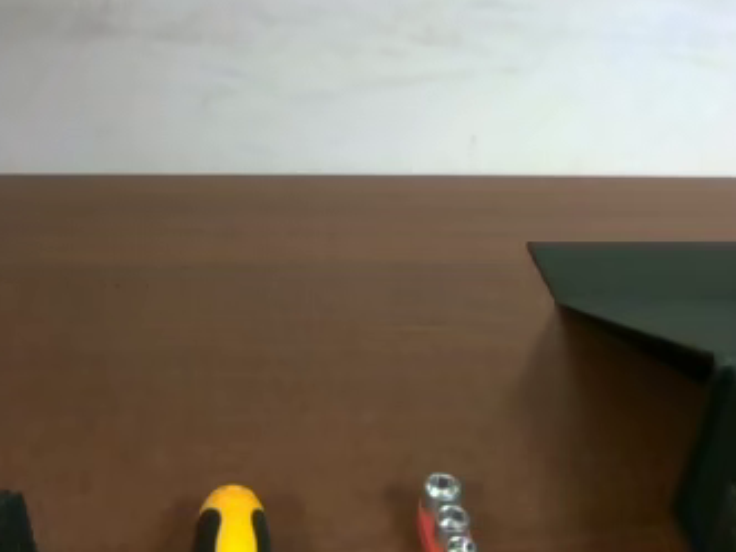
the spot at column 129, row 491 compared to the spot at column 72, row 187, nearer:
spot at column 129, row 491
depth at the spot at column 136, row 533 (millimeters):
298
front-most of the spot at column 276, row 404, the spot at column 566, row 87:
spot at column 276, row 404
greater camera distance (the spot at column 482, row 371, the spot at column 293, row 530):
spot at column 482, row 371
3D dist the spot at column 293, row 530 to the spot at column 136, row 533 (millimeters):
65
